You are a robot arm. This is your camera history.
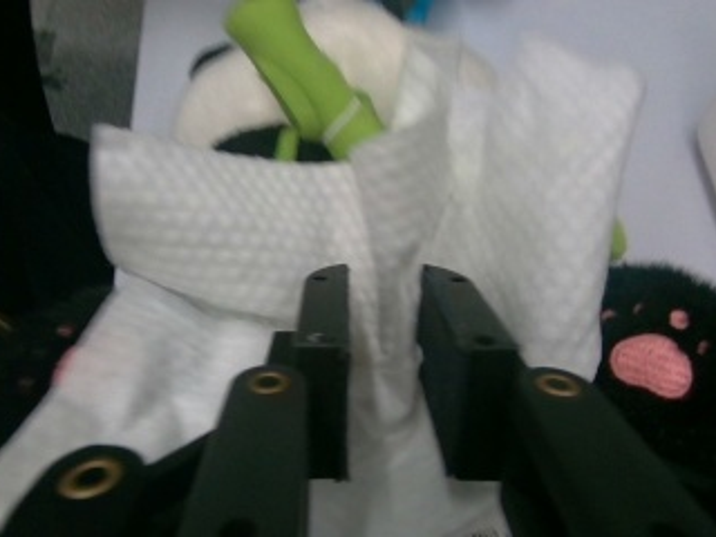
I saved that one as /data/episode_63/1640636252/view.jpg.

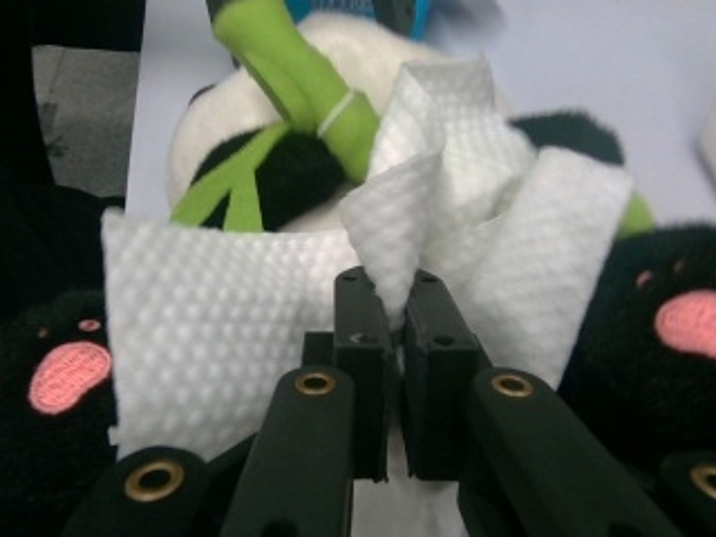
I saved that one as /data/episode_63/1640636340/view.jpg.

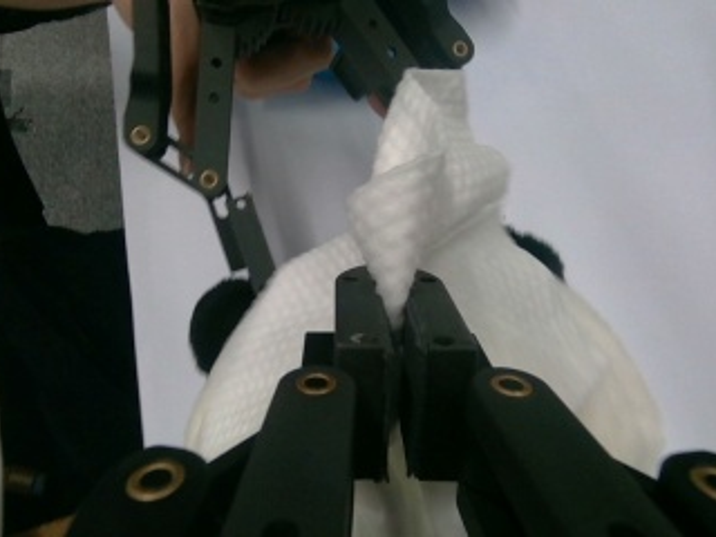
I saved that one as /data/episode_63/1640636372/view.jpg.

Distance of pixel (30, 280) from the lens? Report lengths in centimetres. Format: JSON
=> {"answer_cm": 29.6}
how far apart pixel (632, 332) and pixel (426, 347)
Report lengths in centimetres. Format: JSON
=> {"answer_cm": 20.1}
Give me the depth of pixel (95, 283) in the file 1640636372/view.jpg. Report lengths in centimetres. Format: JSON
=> {"answer_cm": 32.9}
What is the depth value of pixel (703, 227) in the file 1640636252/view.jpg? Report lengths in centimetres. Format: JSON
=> {"answer_cm": 27.4}
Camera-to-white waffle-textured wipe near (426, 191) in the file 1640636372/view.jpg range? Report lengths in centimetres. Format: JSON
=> {"answer_cm": 10.6}
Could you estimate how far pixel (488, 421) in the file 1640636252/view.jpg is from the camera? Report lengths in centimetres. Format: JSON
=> {"answer_cm": 7.9}
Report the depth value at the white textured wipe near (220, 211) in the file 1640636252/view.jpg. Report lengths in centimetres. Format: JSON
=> {"answer_cm": 14.5}
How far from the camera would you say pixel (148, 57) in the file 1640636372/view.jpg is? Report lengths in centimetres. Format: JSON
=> {"answer_cm": 13.5}
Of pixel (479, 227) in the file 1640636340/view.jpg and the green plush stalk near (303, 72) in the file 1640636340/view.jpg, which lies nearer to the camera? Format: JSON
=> {"answer": "pixel (479, 227) in the file 1640636340/view.jpg"}
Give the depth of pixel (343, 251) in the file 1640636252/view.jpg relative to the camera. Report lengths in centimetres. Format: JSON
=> {"answer_cm": 14.4}
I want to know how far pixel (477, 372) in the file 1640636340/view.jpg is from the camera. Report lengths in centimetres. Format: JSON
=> {"answer_cm": 7.6}
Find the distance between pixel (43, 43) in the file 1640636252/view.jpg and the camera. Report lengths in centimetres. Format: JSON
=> {"answer_cm": 127.7}
